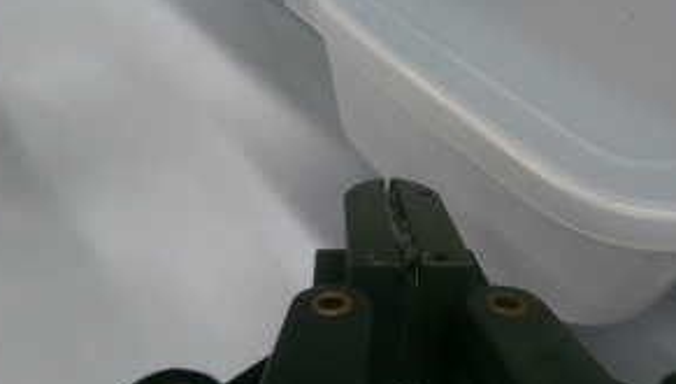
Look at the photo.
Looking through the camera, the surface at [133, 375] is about 6in away.
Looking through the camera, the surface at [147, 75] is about 10in away.
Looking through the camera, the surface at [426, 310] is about 3in away.
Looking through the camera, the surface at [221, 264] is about 7in away.
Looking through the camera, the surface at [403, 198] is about 4in away.
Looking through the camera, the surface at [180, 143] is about 9in away.
